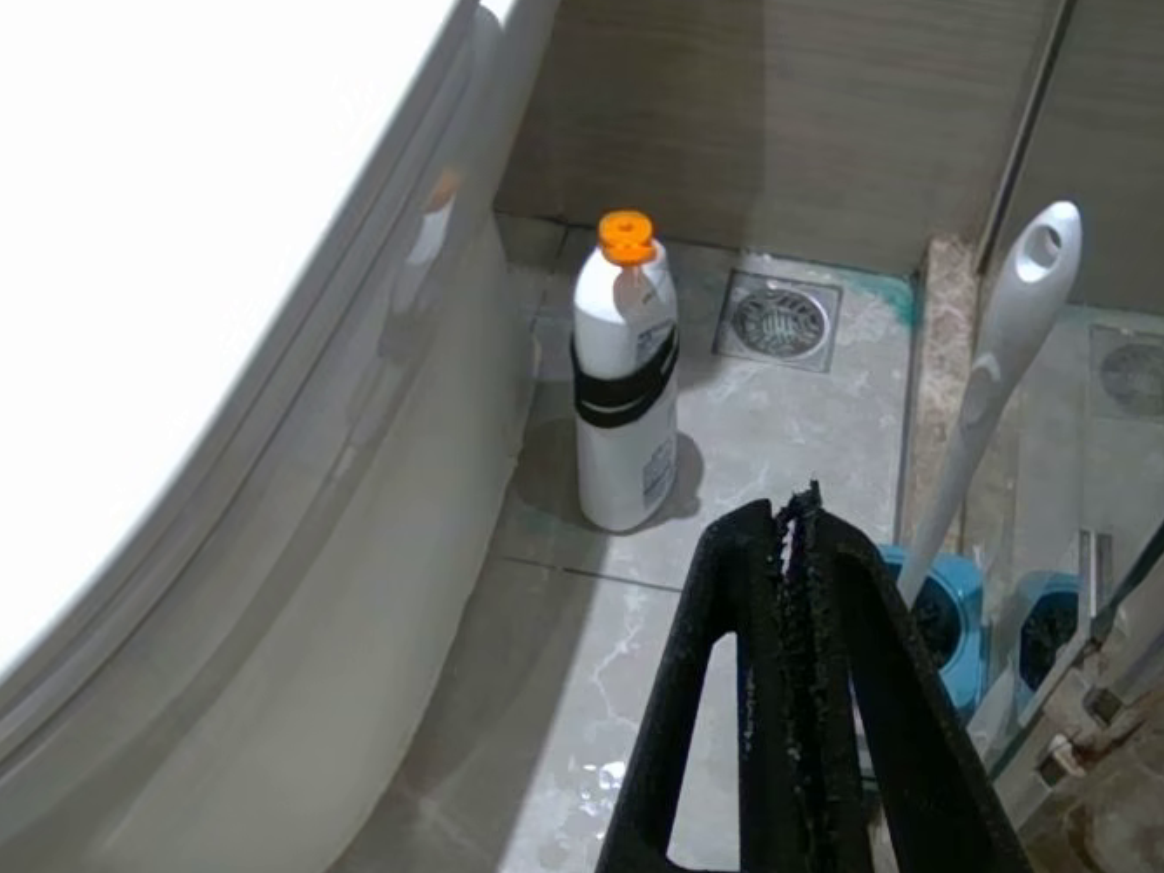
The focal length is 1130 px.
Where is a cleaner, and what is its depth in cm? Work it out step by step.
Position in the image: (621, 385)
Edges: (572, 372), (676, 372)
Size in pixels = 676 − 572 = 104 px
Real size ≈ 6.8 cm
Distance = focal length × real size ÷ size in pixels = 1130 × 6.8 ÷ 104 = 73.9 cm
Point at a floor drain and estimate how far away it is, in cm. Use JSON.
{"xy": [781, 319], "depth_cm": 96.5}
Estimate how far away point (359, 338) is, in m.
0.445
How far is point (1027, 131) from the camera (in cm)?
81.4
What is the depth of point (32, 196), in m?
0.400
